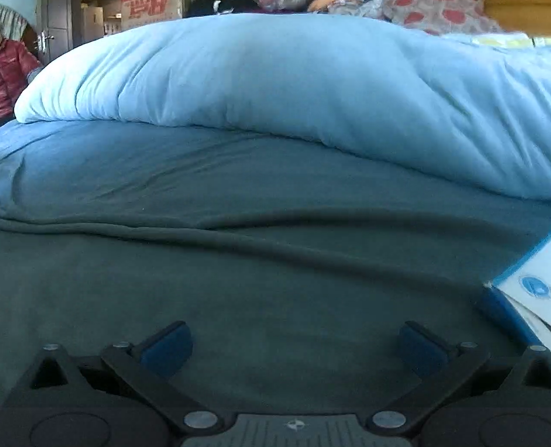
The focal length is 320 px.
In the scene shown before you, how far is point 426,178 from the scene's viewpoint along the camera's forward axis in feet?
1.08

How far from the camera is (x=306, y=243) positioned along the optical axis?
21.2 centimetres

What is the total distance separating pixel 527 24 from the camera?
2.168ft

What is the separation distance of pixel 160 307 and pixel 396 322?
0.424ft

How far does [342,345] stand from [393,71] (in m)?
0.34

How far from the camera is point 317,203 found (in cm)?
27.4

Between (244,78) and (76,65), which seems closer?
(244,78)

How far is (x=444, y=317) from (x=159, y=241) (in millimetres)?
195

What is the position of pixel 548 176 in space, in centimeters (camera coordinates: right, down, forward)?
(28.8, -5.8, 24.8)

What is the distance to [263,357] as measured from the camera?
14.1 centimetres

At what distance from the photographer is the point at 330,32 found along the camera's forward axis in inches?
15.76

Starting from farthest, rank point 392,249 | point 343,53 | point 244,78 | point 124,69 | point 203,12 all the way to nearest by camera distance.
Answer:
point 203,12, point 124,69, point 244,78, point 343,53, point 392,249

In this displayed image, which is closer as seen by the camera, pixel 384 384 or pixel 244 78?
pixel 384 384

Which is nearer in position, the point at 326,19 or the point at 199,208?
the point at 199,208

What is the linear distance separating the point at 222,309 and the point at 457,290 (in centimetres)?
13.6

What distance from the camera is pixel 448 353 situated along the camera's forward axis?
0.09 metres

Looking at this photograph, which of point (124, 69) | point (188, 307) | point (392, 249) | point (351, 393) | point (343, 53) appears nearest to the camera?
point (351, 393)

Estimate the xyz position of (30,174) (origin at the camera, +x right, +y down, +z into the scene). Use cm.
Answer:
(-37.3, -8.2, 37.9)

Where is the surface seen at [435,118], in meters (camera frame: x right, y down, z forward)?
(0.175, -0.120, 0.311)

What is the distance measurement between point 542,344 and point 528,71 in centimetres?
31.4

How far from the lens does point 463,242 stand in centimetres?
20.5

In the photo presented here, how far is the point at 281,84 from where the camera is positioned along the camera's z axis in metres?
0.41

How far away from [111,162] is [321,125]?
28.2cm
